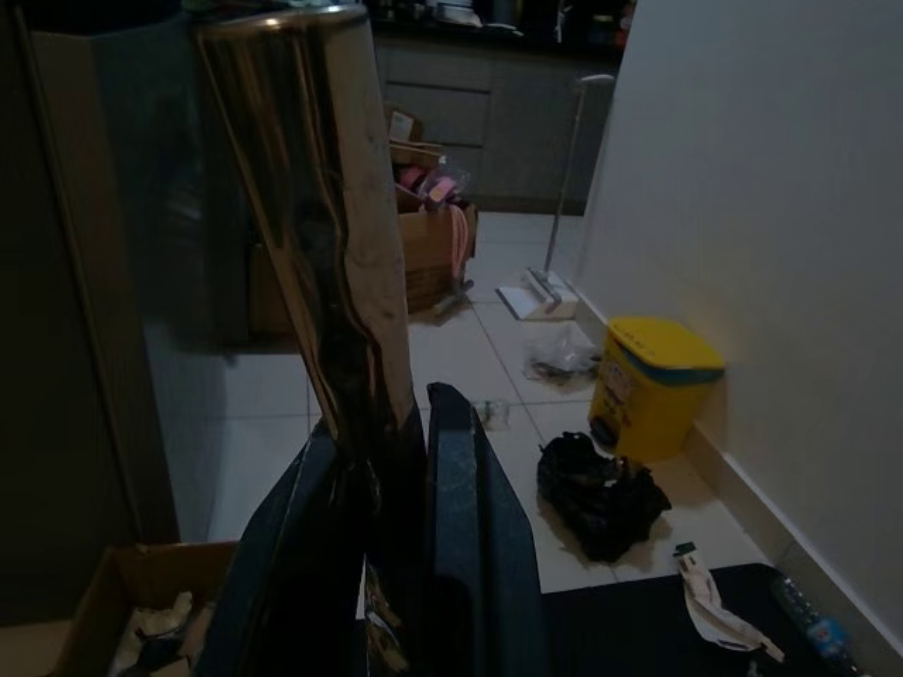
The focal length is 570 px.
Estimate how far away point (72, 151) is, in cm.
49.2
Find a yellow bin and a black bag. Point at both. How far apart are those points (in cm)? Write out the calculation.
Yellow bin: at (659, 370), depth ≈ 112.5 cm
Black bag: at (610, 501), depth ≈ 109.3 cm
Gap in the image plane ≈ 27.1 cm
Depth gap = 112.5 − 109.3 = 3.2 cm
Total distance = √(gap in the image plane² + depth gap²) = √(27.1² + 3.2²) = 27.3 cm
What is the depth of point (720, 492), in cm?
120.7
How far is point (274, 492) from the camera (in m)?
0.078
